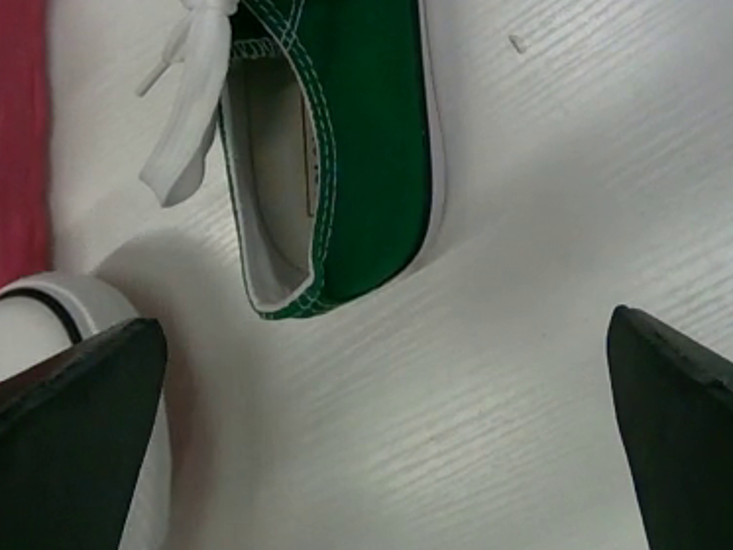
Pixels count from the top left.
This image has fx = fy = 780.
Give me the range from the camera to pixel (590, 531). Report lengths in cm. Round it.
29 centimetres

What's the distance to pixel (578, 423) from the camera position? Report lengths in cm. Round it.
28 centimetres

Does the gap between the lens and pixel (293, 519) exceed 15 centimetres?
Yes

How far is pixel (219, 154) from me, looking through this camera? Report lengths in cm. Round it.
29 centimetres

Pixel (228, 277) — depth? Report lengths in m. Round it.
0.30 metres

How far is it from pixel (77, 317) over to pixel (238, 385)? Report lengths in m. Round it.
0.07 metres

